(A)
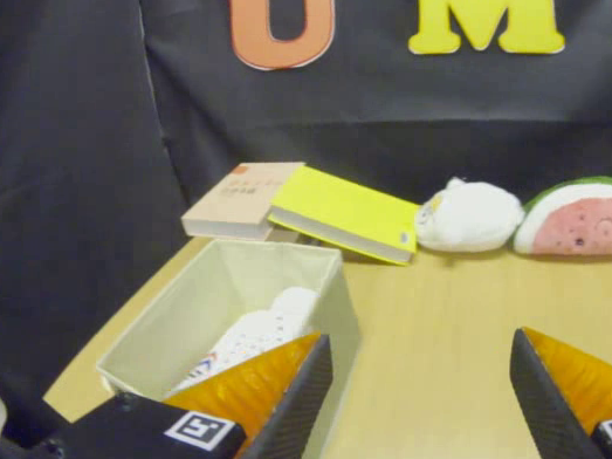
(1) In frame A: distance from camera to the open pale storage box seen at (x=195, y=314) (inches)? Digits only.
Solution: 18.1
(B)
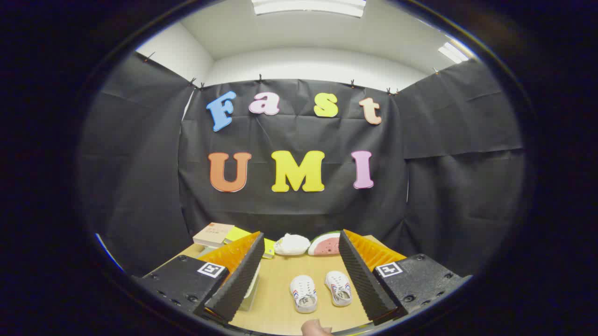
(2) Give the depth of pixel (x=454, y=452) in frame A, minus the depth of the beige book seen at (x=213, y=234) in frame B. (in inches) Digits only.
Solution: -11.9
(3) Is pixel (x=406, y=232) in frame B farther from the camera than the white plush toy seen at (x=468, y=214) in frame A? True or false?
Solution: true
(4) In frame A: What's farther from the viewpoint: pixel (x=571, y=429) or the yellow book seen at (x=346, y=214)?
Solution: yellow book seen at (x=346, y=214)
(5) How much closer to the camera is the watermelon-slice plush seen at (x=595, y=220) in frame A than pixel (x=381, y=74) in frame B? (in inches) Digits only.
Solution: 22.4
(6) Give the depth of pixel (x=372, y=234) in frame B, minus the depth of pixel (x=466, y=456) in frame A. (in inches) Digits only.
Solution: 26.0
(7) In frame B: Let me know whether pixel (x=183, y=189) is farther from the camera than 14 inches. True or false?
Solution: true
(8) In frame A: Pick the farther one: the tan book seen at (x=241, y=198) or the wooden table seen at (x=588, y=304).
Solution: tan book
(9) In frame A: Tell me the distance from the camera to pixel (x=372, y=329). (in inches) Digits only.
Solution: 18.5
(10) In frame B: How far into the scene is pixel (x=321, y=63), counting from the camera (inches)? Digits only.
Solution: 38.1
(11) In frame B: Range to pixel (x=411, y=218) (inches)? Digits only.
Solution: 34.4
